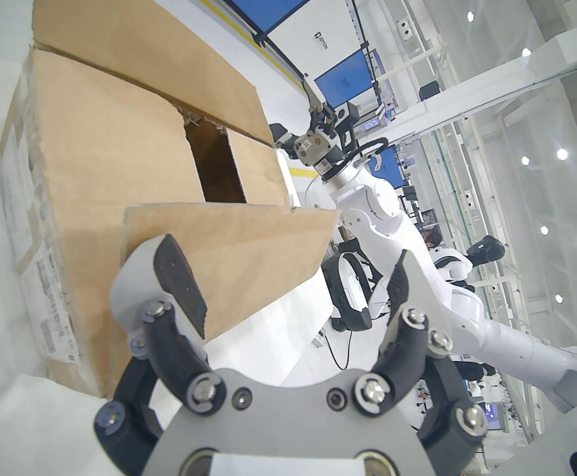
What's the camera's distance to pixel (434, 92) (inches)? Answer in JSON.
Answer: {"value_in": 213.2}
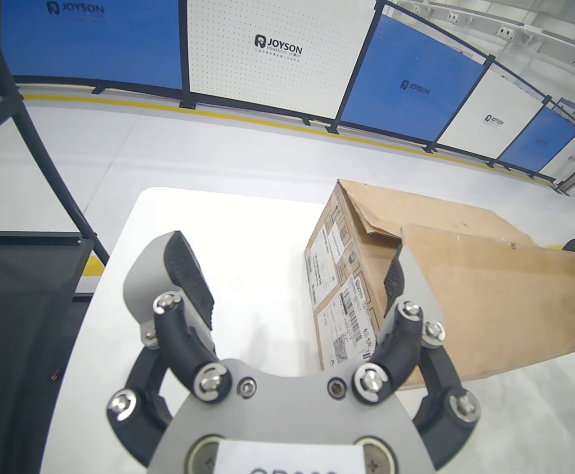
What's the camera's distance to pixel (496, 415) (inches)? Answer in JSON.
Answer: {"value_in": 11.6}
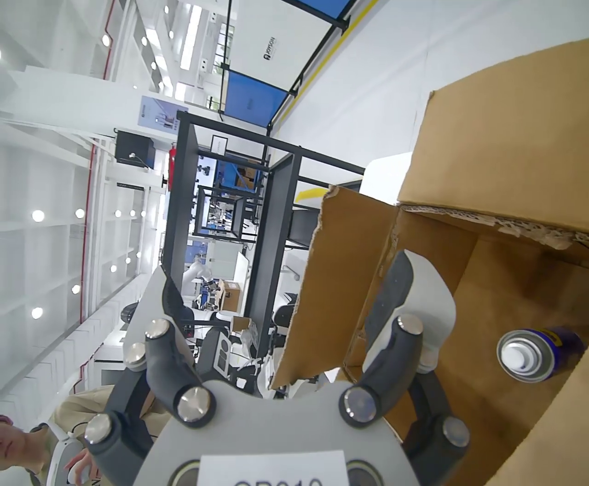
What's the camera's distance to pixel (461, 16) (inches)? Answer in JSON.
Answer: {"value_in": 38.6}
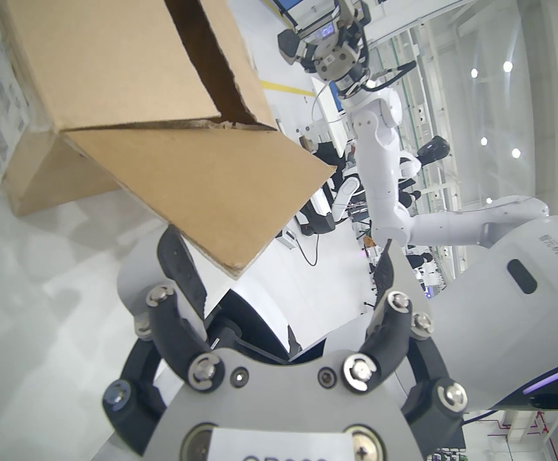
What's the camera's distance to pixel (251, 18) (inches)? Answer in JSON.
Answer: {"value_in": 96.0}
